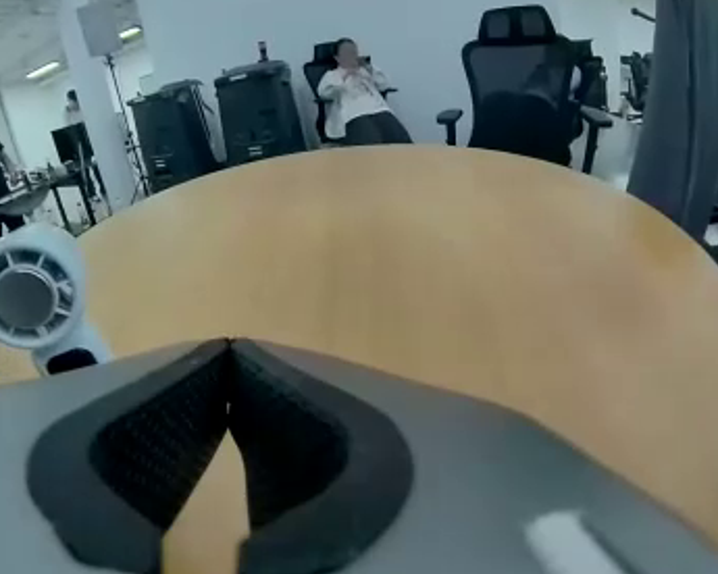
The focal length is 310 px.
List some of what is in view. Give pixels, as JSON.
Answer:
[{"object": "fan", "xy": [28, 290]}]

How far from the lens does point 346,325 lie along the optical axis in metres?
0.281

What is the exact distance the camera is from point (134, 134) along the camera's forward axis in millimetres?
1748

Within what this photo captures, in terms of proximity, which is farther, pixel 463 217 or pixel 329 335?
pixel 463 217

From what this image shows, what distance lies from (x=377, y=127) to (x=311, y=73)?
66.1 centimetres

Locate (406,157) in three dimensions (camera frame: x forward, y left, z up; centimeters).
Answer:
(60.7, -10.4, 24.6)

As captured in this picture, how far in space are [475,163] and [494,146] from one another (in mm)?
883

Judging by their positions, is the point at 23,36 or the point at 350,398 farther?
the point at 23,36

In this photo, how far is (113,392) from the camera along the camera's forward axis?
6.5 cm

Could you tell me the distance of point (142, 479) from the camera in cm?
6.5

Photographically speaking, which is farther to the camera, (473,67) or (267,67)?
(267,67)

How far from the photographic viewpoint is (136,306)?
0.927 ft

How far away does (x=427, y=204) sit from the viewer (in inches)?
17.43

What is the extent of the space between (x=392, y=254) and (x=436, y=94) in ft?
6.849

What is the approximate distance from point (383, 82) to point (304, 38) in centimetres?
64.0

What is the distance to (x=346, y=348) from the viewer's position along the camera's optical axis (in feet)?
0.864

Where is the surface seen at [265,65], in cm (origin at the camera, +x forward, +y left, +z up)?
(152.7, 48.6, 131.7)

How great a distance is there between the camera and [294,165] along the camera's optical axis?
24.63 inches
